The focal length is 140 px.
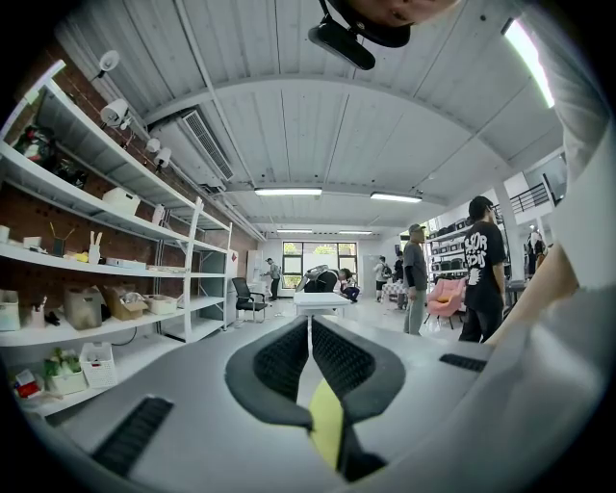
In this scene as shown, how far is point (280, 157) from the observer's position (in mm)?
2047

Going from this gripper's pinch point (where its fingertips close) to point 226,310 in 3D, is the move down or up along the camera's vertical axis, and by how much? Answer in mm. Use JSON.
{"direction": "down", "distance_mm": 1079}

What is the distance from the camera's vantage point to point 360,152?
191.2cm

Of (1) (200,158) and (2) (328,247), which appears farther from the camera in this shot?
(2) (328,247)

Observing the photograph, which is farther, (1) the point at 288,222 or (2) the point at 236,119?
(1) the point at 288,222

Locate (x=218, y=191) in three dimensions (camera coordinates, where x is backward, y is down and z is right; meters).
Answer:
(-2.380, -1.036, -1.659)

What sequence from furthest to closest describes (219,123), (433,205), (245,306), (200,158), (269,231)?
1. (269,231)
2. (433,205)
3. (245,306)
4. (200,158)
5. (219,123)

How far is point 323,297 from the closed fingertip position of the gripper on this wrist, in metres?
1.76

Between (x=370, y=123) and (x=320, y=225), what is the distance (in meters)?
3.29

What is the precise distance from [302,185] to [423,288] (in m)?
2.56

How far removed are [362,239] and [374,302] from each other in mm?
2366

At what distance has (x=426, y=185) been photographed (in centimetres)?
244.5

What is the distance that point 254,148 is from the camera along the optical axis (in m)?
1.83

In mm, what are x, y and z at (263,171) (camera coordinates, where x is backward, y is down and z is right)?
(-2372, -1330, -781)

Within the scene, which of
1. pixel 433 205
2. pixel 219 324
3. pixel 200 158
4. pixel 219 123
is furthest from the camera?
pixel 433 205

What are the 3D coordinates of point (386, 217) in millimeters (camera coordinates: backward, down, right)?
(-4190, -926, 2463)

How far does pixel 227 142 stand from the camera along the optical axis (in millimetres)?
1657

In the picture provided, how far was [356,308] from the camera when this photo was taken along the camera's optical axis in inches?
158.09

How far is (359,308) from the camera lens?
13.162 ft

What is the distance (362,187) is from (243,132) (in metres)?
2.33

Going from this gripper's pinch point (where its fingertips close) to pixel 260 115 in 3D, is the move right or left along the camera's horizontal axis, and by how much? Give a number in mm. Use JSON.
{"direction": "left", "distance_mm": 555}

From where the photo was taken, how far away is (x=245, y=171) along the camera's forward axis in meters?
2.33

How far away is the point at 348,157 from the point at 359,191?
850mm

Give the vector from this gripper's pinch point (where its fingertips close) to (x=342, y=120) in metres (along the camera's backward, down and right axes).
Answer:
(-1.305, -1.571, 0.411)

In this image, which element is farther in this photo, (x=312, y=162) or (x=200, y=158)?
(x=312, y=162)

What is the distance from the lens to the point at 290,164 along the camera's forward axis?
2.21 meters

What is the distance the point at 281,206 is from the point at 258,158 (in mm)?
1717
